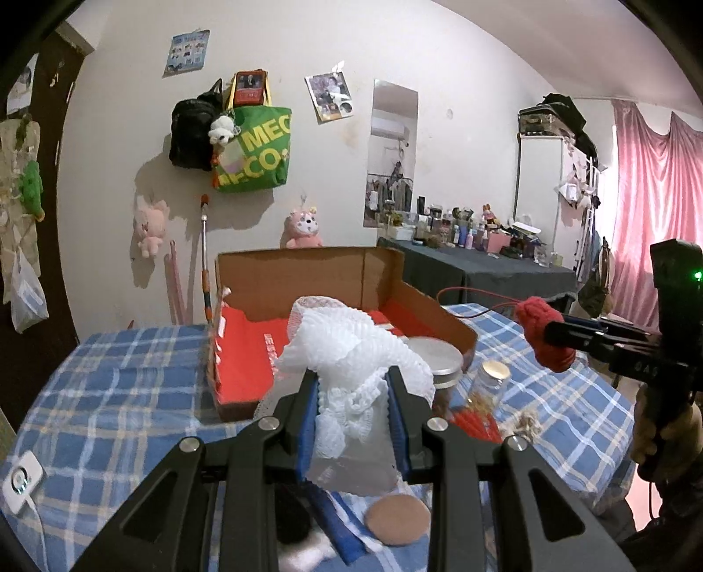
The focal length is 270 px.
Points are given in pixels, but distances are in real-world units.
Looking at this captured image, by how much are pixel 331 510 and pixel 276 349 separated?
28.3 centimetres

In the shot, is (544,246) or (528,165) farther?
(528,165)

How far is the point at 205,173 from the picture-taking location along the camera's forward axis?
1009mm

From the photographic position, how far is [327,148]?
3.885 feet

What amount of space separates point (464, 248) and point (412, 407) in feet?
5.082

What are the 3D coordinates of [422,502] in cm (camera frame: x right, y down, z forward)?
(6.3, 17.6, 18.9)

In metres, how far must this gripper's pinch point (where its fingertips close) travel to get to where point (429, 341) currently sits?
0.119

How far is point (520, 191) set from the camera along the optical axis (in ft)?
5.584

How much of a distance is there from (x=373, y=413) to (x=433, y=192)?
1658 millimetres

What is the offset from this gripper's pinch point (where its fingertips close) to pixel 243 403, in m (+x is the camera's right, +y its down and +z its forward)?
(-0.114, 0.067, 0.122)

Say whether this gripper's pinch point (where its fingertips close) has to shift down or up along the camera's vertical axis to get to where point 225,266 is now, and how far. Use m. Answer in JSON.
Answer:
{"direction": "up", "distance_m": 0.104}

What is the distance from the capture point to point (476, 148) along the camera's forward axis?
148.6 centimetres

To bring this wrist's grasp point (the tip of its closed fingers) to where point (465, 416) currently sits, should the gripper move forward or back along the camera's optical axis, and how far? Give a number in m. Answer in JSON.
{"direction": "forward", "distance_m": 0.097}

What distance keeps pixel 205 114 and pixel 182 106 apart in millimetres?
110

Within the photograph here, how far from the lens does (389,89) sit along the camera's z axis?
114.5 centimetres

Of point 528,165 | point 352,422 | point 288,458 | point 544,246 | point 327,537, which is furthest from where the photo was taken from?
point 528,165

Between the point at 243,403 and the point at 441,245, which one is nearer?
the point at 243,403

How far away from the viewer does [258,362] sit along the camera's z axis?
0.379 m

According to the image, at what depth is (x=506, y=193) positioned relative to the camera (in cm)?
172.6

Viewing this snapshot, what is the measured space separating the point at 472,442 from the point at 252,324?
479 millimetres

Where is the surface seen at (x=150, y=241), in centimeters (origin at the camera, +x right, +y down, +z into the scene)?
(-90.2, -28.4, 93.2)

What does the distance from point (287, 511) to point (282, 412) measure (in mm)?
167

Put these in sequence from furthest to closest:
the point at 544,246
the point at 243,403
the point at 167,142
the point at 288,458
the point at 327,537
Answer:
the point at 544,246, the point at 167,142, the point at 243,403, the point at 327,537, the point at 288,458

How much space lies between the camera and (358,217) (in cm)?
139.0

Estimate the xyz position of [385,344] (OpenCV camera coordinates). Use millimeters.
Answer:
(14, 16, 112)

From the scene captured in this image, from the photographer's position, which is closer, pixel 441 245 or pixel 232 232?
pixel 232 232

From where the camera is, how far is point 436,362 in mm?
196
